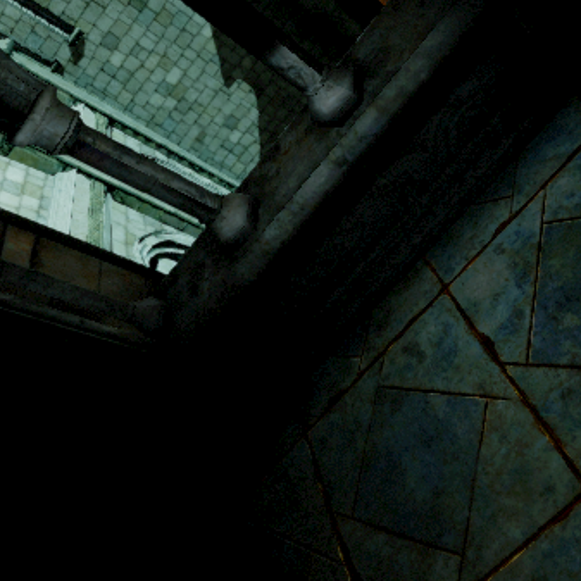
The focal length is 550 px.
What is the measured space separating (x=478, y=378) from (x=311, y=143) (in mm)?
1632

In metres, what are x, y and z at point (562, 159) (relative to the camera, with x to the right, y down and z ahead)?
(1.56, -0.75, 2.89)

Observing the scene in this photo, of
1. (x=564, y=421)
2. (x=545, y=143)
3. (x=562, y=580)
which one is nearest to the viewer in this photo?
(x=562, y=580)

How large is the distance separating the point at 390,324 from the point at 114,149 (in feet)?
6.23

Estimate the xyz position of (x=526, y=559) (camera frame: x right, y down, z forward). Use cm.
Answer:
(104, 116, 240)

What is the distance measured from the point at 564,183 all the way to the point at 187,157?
1268cm

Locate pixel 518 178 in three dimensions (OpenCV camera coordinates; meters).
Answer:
(1.38, -0.68, 3.11)

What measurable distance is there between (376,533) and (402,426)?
561 mm

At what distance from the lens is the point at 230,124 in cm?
1454

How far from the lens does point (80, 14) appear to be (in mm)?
12473

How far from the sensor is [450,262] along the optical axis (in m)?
3.31

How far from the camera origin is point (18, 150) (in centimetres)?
1038

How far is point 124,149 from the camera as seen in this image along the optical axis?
300cm

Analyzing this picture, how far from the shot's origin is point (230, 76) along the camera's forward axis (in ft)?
45.2

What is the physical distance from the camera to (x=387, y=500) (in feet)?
10.2

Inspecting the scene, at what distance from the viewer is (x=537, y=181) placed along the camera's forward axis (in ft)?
9.80

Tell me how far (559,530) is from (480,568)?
1.43ft

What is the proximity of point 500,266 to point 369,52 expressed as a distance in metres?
1.46

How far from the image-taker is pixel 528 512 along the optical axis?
2.45 metres

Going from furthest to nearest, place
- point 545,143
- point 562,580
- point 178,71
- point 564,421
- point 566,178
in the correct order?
point 178,71 > point 545,143 > point 566,178 > point 564,421 > point 562,580

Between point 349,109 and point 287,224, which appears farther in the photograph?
point 287,224

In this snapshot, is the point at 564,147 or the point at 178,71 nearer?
the point at 564,147
